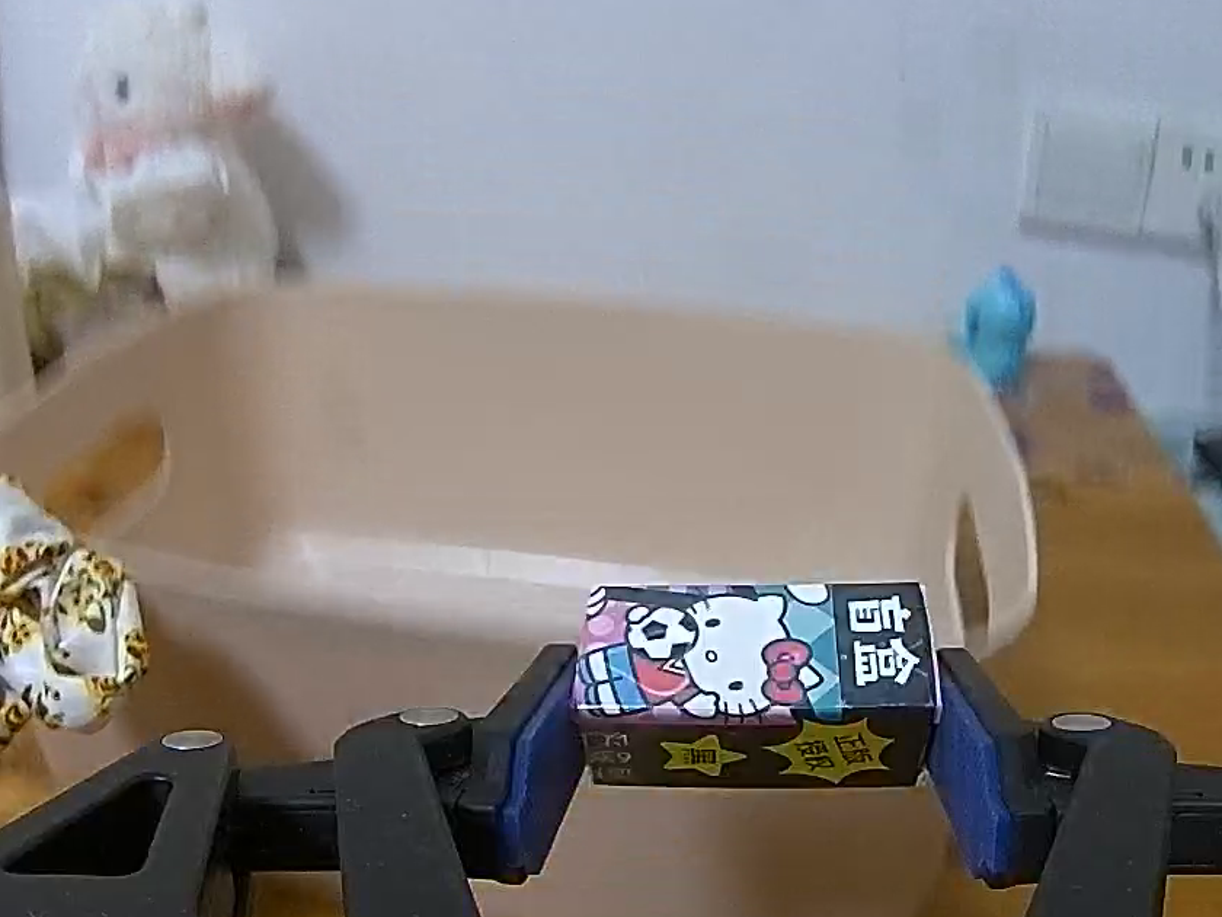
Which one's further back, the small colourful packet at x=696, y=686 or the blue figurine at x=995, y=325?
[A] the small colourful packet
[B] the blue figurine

B

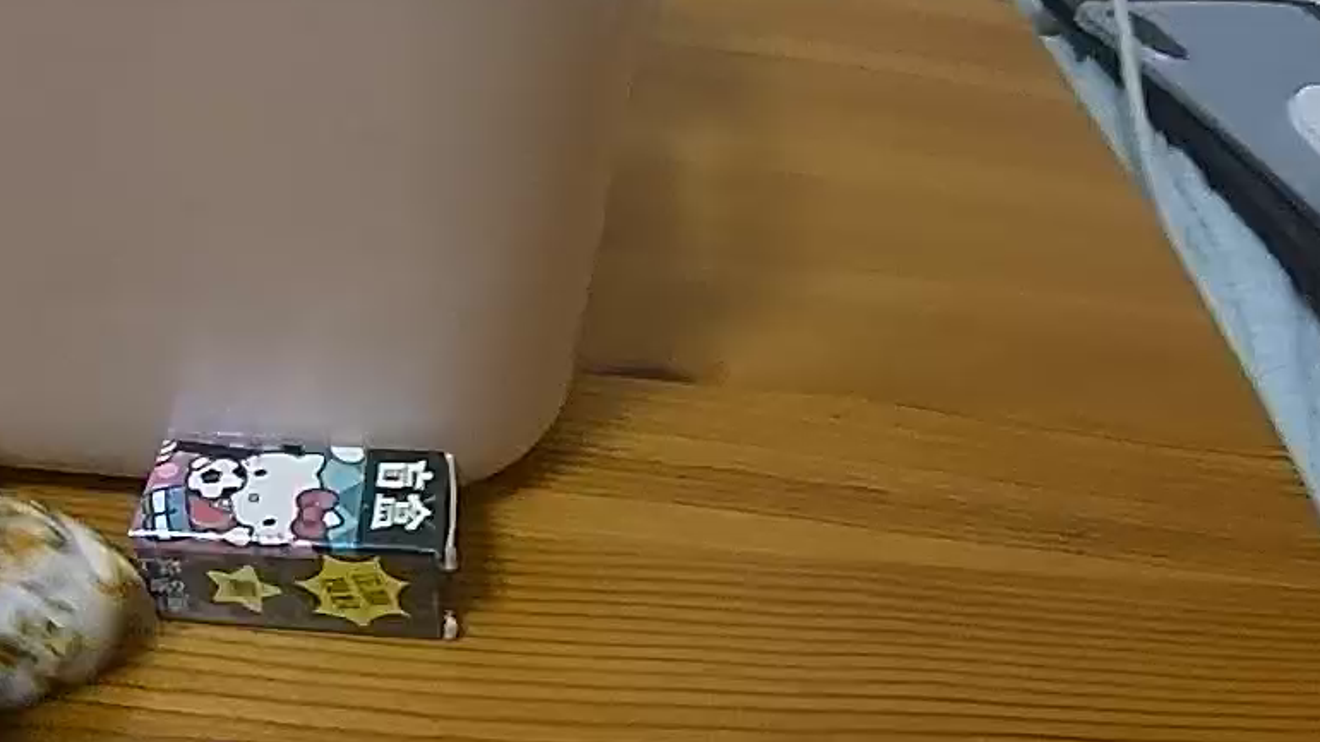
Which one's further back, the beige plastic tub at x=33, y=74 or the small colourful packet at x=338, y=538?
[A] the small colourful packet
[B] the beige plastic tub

A

